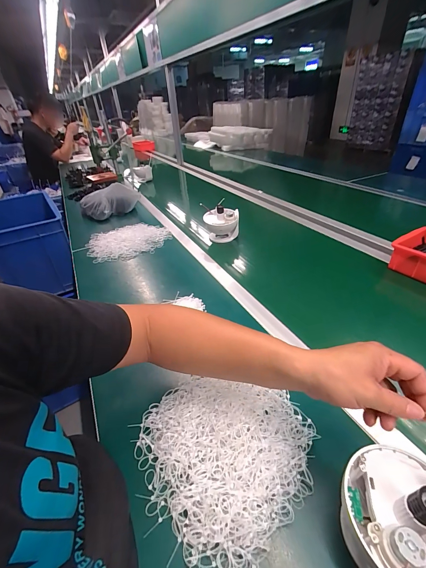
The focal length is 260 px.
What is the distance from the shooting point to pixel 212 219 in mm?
896

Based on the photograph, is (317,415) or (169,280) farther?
(169,280)

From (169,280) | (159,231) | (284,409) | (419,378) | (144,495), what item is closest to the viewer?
(419,378)

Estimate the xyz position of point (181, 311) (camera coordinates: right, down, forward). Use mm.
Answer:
(-45, 39, 363)

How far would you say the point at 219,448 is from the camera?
0.34 meters

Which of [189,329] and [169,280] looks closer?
[189,329]

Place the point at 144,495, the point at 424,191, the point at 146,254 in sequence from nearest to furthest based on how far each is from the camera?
the point at 144,495 → the point at 146,254 → the point at 424,191

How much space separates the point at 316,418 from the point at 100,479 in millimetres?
307

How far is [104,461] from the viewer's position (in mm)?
342

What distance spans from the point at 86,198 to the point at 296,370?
1.24m

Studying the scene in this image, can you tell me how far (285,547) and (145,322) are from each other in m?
0.30

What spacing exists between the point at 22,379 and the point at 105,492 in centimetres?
19.2

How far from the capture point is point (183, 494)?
0.31 metres

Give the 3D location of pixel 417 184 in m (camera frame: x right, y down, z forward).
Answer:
(1.372, -0.666, 1.737)

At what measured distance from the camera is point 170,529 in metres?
0.30

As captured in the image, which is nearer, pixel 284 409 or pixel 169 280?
pixel 284 409

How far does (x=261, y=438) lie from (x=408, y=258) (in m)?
0.59

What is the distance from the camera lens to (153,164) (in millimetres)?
2360

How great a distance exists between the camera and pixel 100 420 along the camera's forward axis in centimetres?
40.8

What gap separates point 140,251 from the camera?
2.847ft

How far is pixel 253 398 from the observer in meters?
0.40

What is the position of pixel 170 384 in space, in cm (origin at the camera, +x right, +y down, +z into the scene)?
(-7.6, 18.0, 46.3)

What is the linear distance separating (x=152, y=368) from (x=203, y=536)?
10.39 inches
